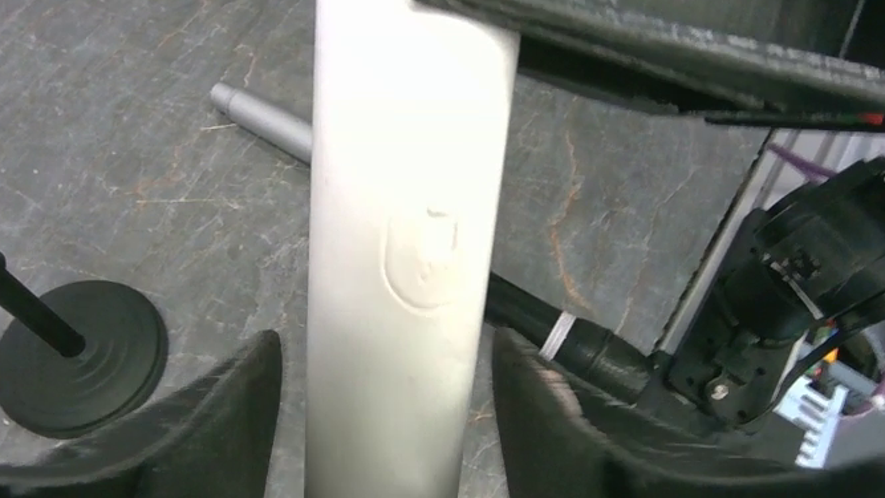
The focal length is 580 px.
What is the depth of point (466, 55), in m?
0.086
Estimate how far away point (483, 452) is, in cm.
38.5
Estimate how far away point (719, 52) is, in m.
0.082
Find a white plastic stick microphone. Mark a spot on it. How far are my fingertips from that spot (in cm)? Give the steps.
Where the fingertips would meet: at (385, 343), depth ≈ 14.9 cm
White plastic stick microphone: at (417, 67), depth ≈ 8.6 cm
Forward = object depth - fingertip depth = 8.6 - 14.9 = -6.3 cm
Right of the fingertips ≈ 0.6 cm
Down from the fingertips ≈ -4.9 cm
Straight-line distance = √(forward² + right² + down²) = √((-6.3)² + 0.6² + (-4.9)²) = 8.0 cm
